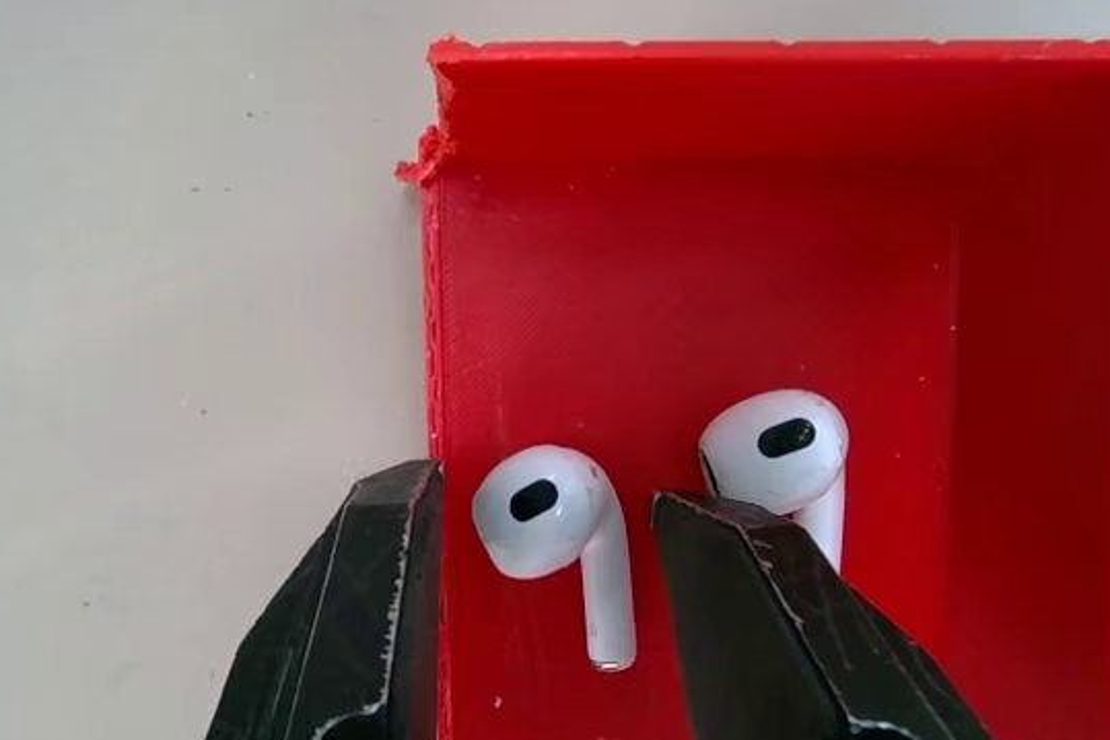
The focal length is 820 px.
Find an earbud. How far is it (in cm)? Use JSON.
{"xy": [548, 510], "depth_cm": 9.5}
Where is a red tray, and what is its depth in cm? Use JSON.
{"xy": [938, 301], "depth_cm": 10.4}
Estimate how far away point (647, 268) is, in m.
0.103
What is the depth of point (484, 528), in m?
0.096
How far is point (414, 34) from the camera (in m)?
0.103
